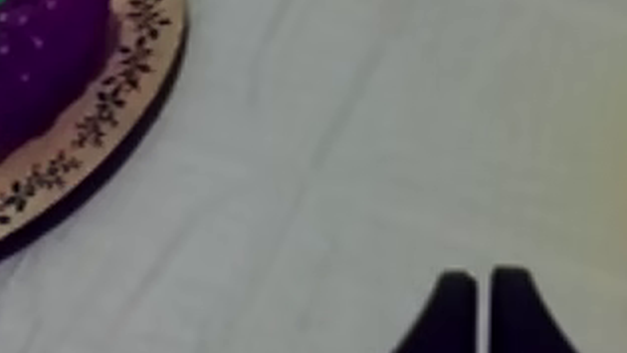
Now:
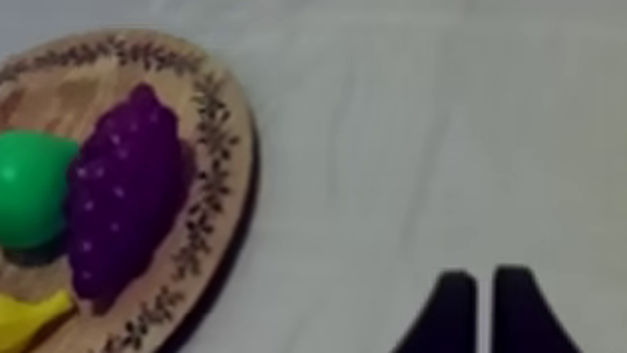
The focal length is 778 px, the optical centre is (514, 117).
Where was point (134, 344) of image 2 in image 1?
[17, 204]
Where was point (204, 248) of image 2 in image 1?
[110, 121]
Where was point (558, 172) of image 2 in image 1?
[487, 123]
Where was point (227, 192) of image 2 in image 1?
[147, 70]
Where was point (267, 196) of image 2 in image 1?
[186, 85]
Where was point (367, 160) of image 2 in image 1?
[295, 71]
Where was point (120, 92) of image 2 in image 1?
out of view
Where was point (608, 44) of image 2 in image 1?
[558, 14]
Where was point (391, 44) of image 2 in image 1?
out of view
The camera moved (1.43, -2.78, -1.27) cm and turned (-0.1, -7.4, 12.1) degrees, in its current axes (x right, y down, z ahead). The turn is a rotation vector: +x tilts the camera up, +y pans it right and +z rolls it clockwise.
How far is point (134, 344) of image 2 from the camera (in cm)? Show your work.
Same point in image 1: (17, 204)
Lens distortion: too large to triangulate
Estimated depth ≈ 30.8 cm
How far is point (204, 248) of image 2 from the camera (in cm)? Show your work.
Same point in image 1: (110, 121)
Lens distortion: too large to triangulate
Estimated depth ≈ 34.4 cm
